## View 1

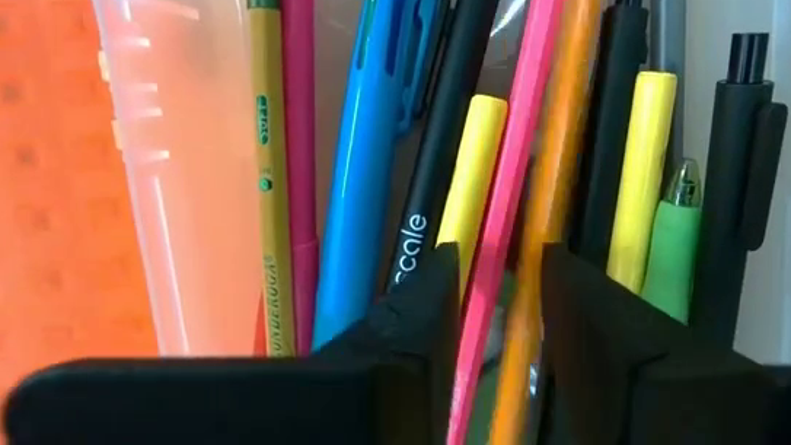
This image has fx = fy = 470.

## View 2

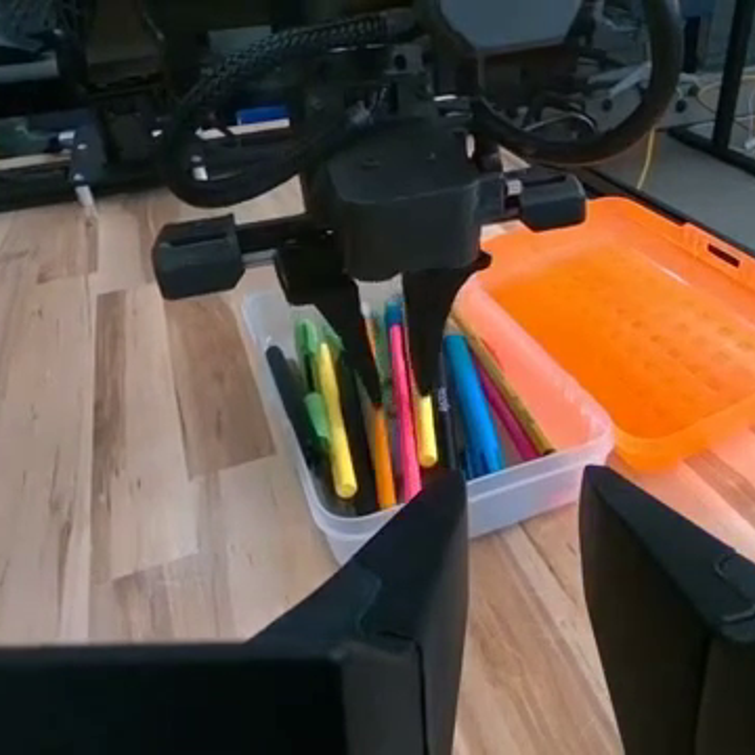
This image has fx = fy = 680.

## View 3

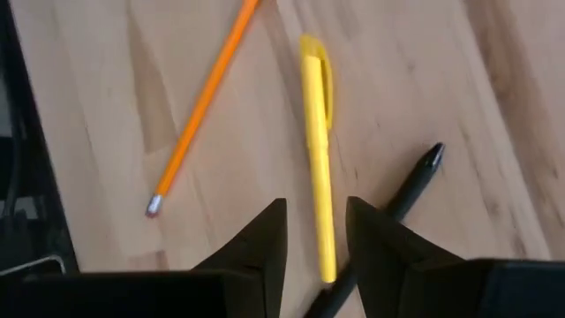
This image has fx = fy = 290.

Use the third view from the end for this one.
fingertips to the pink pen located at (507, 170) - 2.3 cm.
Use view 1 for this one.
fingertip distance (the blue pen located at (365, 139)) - 4.4 cm.
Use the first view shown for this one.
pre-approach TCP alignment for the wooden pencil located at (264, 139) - Left by 5.7 cm; up by 2.8 cm.
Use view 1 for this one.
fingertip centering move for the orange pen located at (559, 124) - Right by 1.2 cm; up by 3.1 cm.
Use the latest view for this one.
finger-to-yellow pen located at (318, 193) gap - 4.9 cm.
